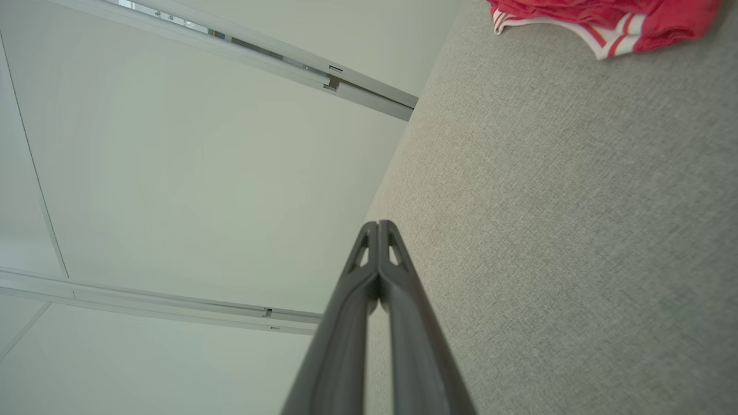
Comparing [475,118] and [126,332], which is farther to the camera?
[126,332]

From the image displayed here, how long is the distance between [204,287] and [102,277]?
392 millimetres

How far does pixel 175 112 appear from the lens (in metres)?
0.762

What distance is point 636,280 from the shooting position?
0.132 meters

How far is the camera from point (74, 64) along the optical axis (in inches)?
26.32

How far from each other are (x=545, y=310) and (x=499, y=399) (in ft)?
0.238

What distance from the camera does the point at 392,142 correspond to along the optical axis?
2.821 feet

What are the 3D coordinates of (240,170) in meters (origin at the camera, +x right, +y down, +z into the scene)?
(-0.394, -0.111, 0.882)

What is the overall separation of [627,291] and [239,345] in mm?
1319

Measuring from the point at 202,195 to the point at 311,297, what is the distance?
2.069ft

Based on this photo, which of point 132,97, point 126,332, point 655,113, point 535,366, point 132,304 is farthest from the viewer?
point 132,304

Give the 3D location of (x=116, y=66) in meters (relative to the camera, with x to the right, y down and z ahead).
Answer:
(-0.628, -0.351, 0.682)

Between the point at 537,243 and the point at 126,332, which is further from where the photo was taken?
the point at 126,332

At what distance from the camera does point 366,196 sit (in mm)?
967

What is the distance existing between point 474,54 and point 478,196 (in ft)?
0.557

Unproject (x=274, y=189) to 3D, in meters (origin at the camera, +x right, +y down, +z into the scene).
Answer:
(-0.305, -0.056, 0.930)

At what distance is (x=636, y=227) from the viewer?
13.5 centimetres

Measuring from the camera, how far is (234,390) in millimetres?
1101

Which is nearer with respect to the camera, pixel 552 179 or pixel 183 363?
pixel 552 179

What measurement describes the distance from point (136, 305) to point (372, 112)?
4.181 feet

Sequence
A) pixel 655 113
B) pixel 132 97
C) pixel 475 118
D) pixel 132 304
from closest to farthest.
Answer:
pixel 655 113
pixel 475 118
pixel 132 97
pixel 132 304

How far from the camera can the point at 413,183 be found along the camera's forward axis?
366 mm

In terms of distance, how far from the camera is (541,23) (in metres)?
0.219
